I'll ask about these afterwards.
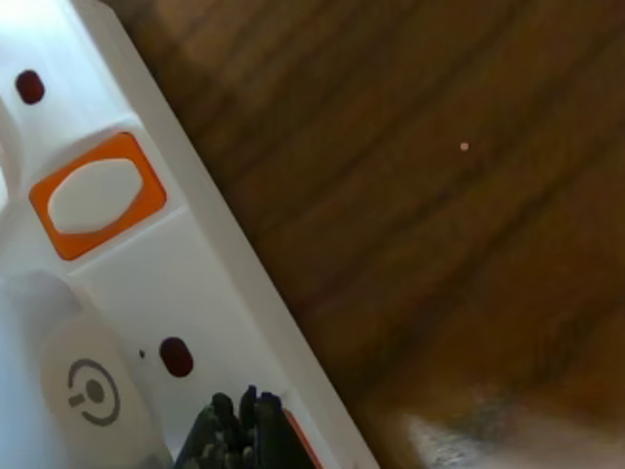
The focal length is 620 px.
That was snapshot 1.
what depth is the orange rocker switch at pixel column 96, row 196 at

10.6 cm

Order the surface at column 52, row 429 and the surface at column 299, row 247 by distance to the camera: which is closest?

The surface at column 52, row 429

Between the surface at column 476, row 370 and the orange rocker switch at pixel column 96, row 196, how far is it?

7.4 cm

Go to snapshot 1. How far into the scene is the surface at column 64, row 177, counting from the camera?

10.6 cm

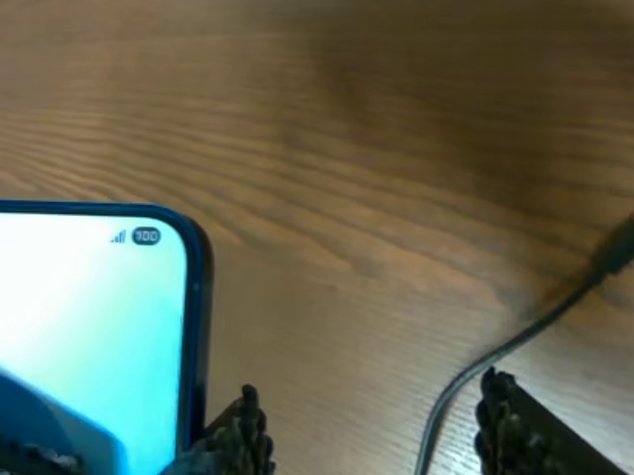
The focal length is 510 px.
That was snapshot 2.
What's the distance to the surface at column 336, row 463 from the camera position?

27.7 cm

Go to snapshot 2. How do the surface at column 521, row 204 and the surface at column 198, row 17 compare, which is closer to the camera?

The surface at column 521, row 204

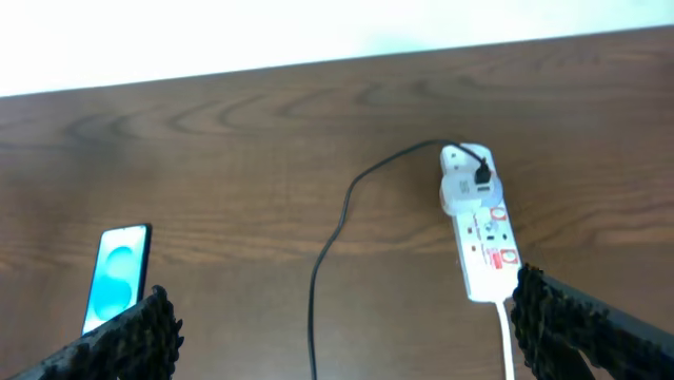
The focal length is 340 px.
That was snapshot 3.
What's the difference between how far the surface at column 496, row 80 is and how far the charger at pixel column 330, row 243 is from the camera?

8.7 cm

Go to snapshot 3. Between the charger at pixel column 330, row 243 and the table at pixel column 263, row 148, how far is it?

19.3 cm

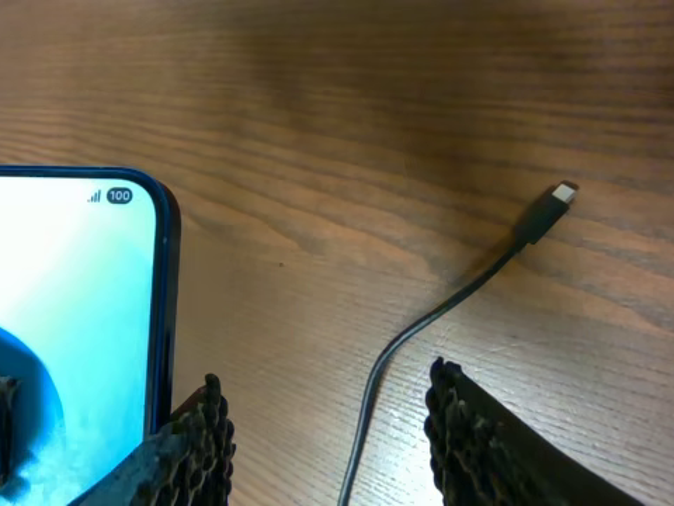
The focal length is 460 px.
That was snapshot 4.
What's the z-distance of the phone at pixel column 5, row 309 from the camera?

8.1 cm

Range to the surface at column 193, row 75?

32.5 cm

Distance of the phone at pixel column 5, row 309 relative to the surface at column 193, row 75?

28.5 cm

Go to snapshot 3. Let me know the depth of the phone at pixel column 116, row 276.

47.3 cm

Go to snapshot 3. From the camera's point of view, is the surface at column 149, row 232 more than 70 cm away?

Nope

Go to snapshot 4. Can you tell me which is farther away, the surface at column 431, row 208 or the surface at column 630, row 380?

The surface at column 431, row 208

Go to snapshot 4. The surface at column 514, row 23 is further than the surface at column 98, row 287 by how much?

14.3 cm

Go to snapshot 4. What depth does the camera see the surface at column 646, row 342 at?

19.4 cm

